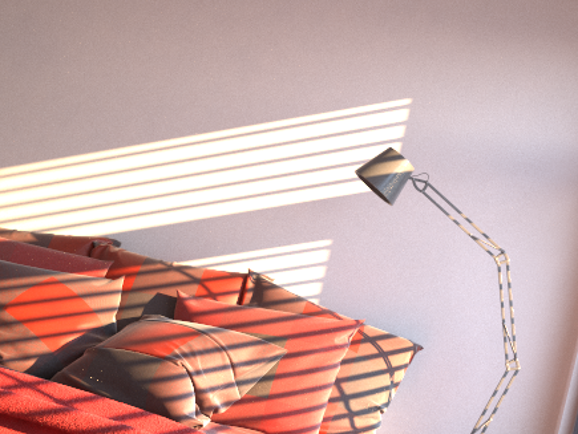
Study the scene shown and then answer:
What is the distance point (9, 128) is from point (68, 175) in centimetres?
34

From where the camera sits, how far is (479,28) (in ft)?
16.1

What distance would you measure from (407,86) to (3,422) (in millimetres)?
2459

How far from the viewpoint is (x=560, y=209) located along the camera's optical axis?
4816 mm

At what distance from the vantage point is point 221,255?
5.04 meters

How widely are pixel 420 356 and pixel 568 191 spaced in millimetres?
902

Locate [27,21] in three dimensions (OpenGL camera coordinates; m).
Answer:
(-1.15, 0.85, -5.23)

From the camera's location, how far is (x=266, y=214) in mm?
5019

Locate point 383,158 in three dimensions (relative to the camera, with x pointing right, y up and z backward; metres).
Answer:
(0.35, 0.21, -4.36)

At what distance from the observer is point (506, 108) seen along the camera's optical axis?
4.87m

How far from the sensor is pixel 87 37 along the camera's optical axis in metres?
5.19

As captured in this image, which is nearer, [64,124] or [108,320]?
[108,320]

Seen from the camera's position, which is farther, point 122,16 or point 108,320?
point 122,16

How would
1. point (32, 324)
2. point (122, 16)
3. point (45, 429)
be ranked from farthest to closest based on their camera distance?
point (122, 16)
point (32, 324)
point (45, 429)

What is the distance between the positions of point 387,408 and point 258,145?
4.12ft

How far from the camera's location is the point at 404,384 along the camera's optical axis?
4887 mm

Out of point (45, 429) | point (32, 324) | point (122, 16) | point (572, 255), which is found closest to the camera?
point (45, 429)

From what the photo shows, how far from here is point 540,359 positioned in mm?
4797

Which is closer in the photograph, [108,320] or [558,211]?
[108,320]

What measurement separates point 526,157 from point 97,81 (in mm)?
1863

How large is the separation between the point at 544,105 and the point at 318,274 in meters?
1.16

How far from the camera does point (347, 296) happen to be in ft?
16.2

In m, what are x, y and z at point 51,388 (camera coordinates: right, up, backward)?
(-0.70, -0.50, -3.42)
